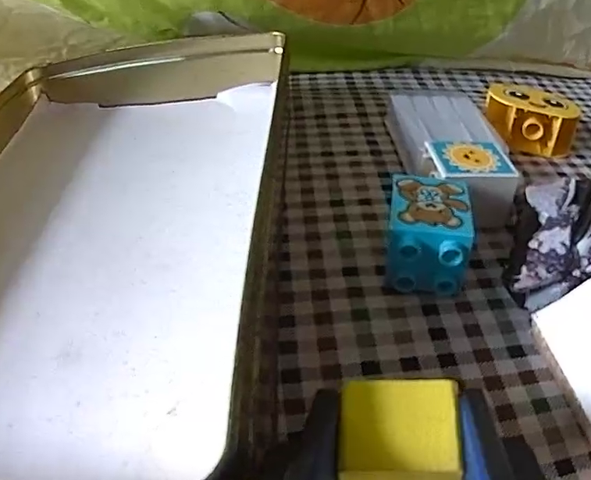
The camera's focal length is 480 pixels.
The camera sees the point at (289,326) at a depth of 0.173m.
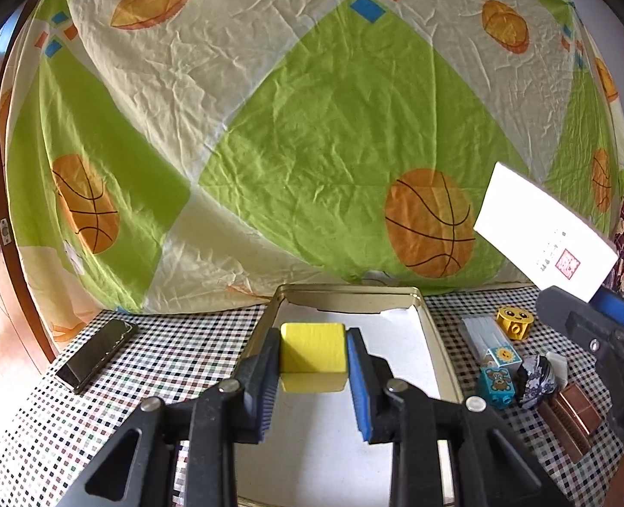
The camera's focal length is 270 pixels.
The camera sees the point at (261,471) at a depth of 0.150m.
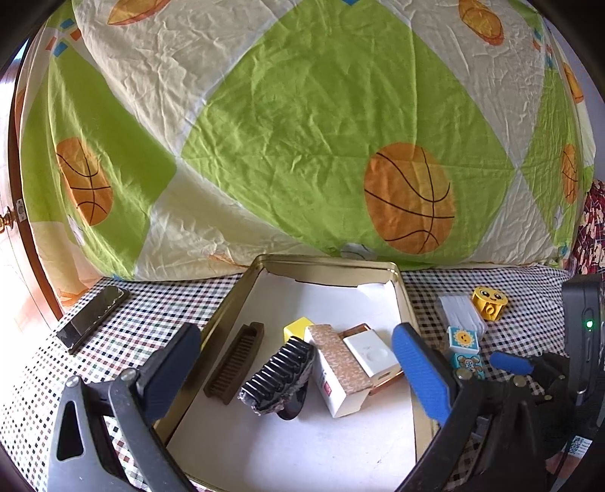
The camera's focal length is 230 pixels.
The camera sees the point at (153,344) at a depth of 0.229m.
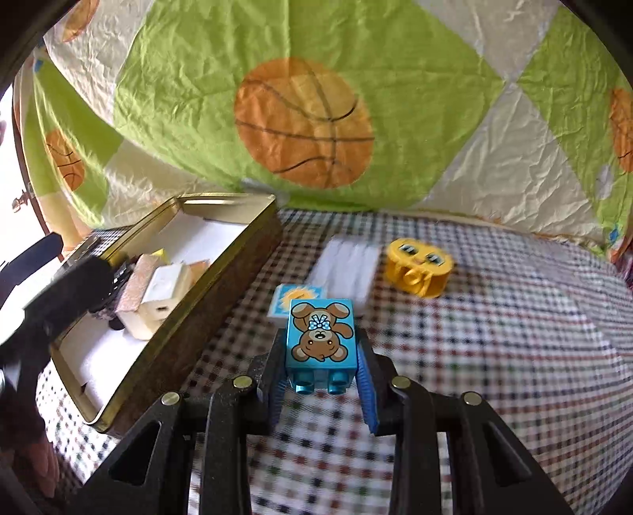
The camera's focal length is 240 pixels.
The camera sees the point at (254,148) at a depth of 0.243m.
